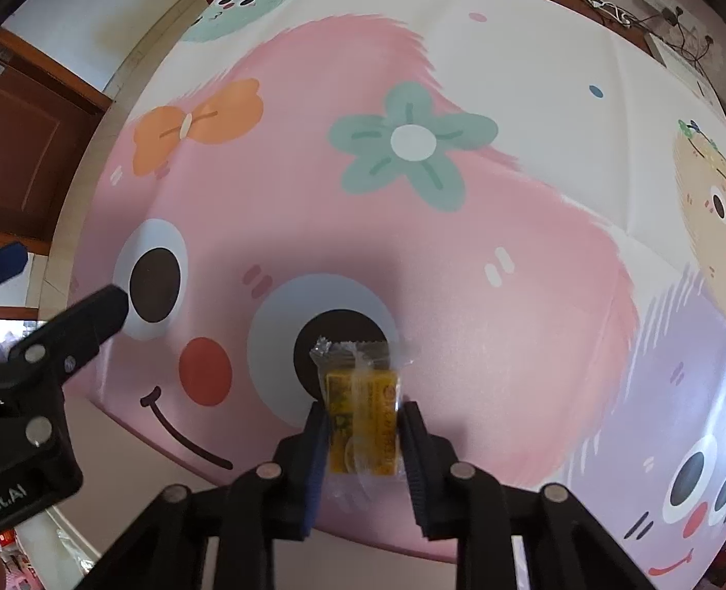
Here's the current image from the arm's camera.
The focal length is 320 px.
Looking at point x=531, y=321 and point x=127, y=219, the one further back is point x=127, y=219.
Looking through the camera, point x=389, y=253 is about 129 mm away.
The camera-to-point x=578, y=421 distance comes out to 111 mm.
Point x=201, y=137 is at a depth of 150 mm.
